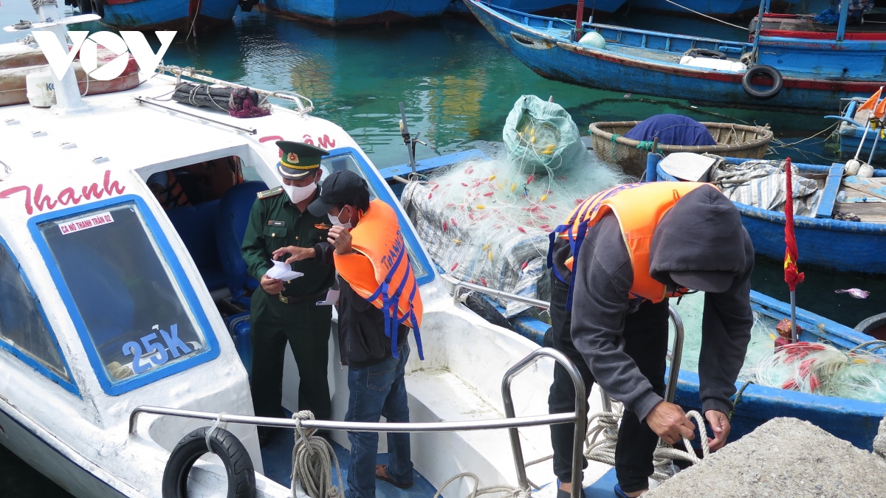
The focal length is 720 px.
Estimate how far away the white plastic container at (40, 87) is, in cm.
468.4
